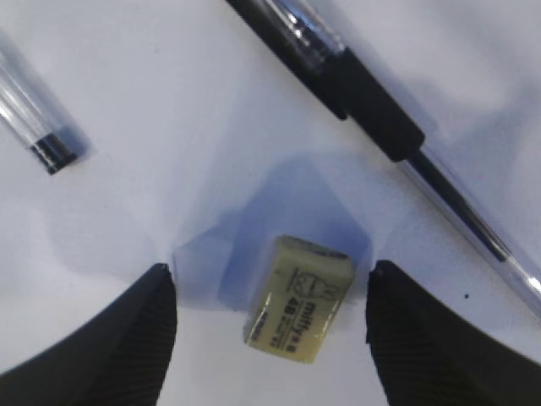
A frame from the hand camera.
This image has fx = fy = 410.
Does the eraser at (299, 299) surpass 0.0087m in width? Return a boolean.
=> true
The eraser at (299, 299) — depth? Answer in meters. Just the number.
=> 0.114
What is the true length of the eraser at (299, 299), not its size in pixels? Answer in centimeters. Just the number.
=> 3.4
